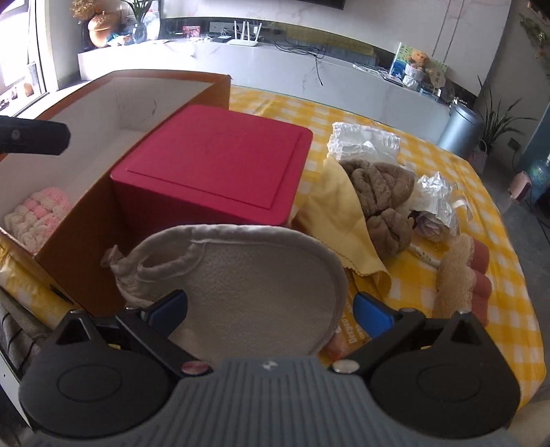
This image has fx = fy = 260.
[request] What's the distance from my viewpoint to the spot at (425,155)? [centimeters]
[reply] Looks like 45.9 cm.
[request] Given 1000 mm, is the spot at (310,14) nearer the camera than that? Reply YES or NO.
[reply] NO
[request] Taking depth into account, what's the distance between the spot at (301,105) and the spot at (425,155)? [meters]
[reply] 0.286 m
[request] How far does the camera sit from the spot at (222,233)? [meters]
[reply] Maybe 0.116 m.
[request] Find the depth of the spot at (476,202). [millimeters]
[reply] It's about 390 mm away.
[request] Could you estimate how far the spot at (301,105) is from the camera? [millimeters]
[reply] Close to 499 mm.
